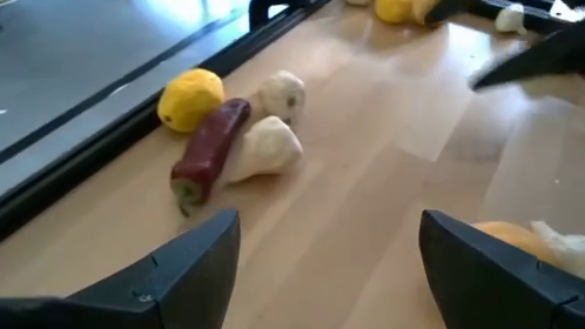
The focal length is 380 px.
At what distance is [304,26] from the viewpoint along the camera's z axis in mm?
504

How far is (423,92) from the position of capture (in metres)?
0.41

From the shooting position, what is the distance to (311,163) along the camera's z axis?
33.6 cm

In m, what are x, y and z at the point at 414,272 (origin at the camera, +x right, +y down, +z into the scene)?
(0.086, 0.075, 0.266)

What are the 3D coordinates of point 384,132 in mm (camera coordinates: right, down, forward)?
(89, -31, 365)

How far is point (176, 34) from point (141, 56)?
10.73 inches

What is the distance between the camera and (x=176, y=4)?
244.5cm

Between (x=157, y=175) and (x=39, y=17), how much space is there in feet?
8.63

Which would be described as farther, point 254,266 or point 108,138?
point 108,138

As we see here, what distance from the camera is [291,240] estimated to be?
0.933 ft

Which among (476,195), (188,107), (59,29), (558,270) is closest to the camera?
(558,270)

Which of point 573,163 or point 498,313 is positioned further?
point 573,163

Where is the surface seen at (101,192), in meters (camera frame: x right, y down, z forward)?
(-0.158, 0.023, 0.314)

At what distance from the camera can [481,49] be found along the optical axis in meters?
0.47

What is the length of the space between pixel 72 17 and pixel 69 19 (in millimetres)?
33

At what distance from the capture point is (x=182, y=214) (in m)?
0.30

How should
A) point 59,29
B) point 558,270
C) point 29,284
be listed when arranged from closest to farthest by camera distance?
point 558,270
point 29,284
point 59,29

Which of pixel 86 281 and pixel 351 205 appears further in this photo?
pixel 351 205

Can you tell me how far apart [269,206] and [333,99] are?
0.15m

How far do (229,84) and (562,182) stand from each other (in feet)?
1.09

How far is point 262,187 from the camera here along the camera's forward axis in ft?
1.04

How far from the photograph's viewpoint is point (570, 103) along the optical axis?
39.5cm

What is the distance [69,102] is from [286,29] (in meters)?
1.64
